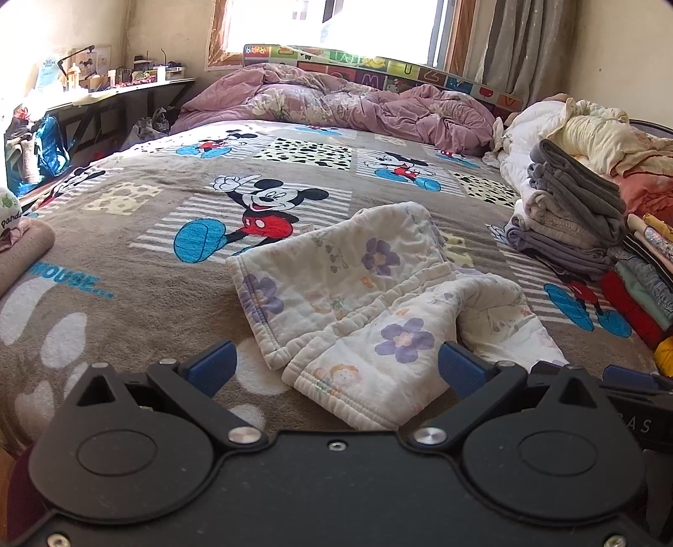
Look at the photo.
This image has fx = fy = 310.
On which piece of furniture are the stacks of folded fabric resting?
On the bed

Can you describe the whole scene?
A bedroom has a large bed with a grey-brown cartoon mouse cover, and a white flowered quilted cloth lies partly folded near the front. A rumpled purple duvet lies at the far end below a bright window, with piles of folded fabric on the right and a cluttered desk on the left. The black gripper with blue pads is in the foreground.

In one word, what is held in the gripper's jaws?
Nothing

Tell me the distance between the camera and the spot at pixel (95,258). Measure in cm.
~35 cm

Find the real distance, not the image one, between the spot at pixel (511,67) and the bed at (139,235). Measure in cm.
~204 cm

